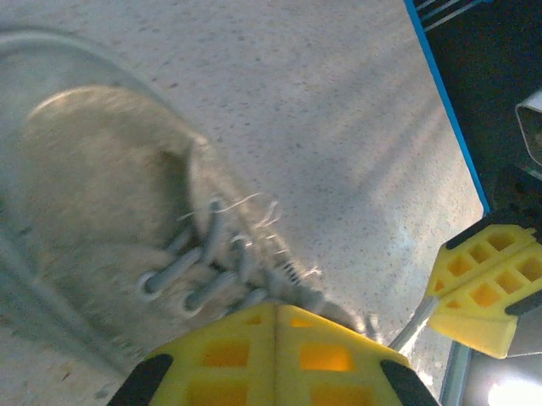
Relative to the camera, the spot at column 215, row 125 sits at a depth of 19.7 centimeters.
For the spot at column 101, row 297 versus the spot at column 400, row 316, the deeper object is the spot at column 400, row 316.
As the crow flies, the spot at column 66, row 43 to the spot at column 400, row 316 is 31.6 centimeters.
